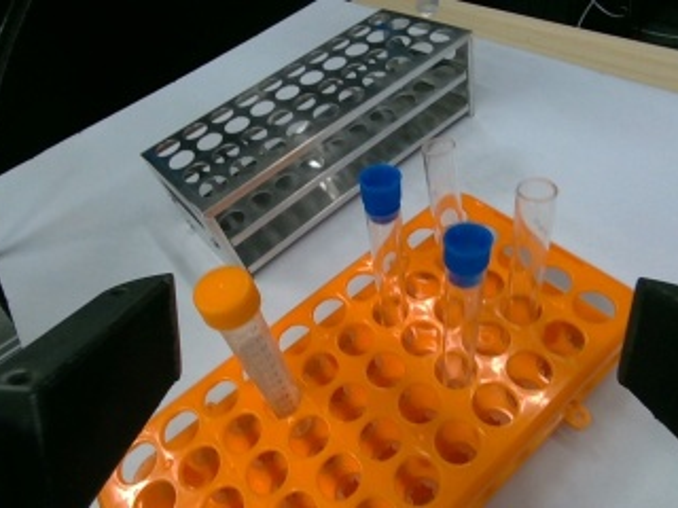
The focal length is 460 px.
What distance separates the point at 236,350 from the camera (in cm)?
17.1

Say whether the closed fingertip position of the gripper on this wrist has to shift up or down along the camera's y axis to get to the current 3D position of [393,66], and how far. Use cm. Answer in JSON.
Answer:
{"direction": "up", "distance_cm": 14.7}

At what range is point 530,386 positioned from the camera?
0.197 meters

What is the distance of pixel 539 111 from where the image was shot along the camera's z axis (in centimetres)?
38.0

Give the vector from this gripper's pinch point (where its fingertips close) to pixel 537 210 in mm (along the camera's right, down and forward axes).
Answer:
(63, -23, 60)

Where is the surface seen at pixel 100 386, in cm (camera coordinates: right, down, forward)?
(-3.5, 1.9, 6.8)

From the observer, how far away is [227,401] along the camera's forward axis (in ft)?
0.749

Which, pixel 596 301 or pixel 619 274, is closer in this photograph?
pixel 596 301

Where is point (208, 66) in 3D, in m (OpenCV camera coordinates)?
(-0.161, -0.233, 0.574)

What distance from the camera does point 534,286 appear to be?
20.8 cm

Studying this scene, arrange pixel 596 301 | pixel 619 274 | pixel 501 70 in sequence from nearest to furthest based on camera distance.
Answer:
pixel 596 301 → pixel 619 274 → pixel 501 70

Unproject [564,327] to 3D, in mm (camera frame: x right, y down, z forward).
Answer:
(104, 33, 208)

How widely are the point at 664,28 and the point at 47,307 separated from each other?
1.878m

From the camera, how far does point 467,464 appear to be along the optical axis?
0.178 m

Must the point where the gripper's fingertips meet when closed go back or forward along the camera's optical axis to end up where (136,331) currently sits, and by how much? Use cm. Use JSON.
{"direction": "back", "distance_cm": 3.5}

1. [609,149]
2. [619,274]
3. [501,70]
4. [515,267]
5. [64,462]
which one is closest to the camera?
[64,462]

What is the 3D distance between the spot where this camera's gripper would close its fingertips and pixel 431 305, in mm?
123

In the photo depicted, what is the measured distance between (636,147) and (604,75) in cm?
10.0

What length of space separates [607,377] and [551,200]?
0.398 feet

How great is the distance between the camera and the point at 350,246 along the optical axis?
1.090ft

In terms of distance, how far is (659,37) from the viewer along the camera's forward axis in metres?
1.488

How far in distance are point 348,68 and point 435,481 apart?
0.287m

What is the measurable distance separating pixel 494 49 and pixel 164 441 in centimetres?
44.7

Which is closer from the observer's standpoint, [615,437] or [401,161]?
[615,437]

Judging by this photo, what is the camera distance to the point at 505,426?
18.5 cm

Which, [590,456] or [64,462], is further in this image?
[590,456]

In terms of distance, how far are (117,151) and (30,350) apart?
482 millimetres
